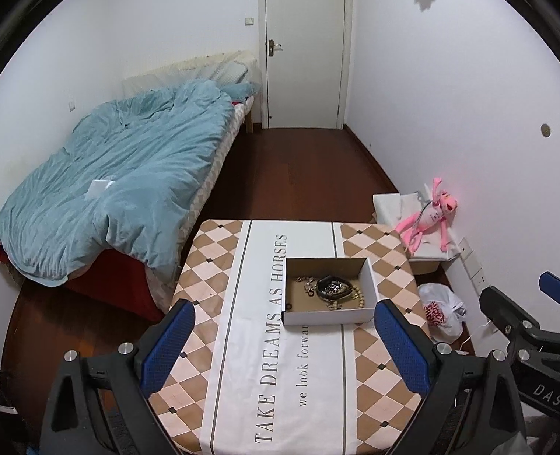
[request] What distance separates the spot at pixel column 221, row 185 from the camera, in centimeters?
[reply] 157.4 cm
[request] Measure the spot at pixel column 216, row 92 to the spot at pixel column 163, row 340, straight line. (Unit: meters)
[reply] 1.713 m
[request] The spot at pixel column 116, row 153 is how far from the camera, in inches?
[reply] 33.0 in
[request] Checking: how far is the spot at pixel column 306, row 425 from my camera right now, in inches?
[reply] 10.7 in
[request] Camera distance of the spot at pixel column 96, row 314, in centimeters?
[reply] 82.6 cm
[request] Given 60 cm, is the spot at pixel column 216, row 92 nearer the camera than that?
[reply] No
